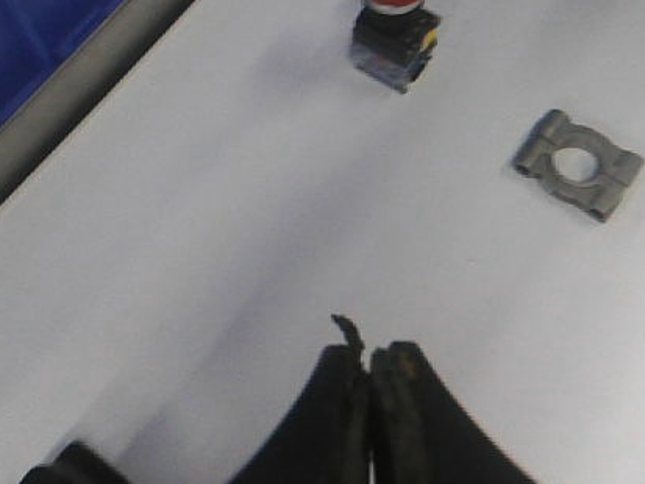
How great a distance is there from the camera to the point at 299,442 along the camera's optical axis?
0.091 meters

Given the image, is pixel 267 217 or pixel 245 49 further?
pixel 245 49

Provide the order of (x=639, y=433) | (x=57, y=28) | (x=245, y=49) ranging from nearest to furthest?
(x=639, y=433) → (x=57, y=28) → (x=245, y=49)

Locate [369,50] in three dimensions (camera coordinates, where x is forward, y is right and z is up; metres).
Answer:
(0.386, 0.024, 0.097)

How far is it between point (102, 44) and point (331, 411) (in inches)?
13.48

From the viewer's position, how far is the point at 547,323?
35.5 cm

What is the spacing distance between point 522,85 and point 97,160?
0.743 feet

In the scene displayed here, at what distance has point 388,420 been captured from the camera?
0.334 feet

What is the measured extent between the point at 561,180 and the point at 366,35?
4.73 inches

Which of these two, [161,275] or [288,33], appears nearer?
[161,275]

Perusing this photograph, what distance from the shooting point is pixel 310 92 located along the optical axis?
16.13 inches

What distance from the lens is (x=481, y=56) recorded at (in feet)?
1.346

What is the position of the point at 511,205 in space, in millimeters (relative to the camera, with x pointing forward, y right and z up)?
(378, 94, 18)

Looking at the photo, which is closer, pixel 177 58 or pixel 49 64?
pixel 49 64

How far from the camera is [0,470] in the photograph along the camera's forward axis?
351 millimetres

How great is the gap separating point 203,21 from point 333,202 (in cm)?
13.4

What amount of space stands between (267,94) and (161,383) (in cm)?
15.9

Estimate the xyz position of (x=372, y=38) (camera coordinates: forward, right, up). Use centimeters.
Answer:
(37.6, 2.5, 10.1)

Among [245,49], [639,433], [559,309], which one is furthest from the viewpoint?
[245,49]

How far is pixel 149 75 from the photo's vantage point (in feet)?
1.382

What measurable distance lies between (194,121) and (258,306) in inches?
4.32

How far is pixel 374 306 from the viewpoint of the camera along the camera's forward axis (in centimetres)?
36.4

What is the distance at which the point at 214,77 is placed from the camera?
418 millimetres
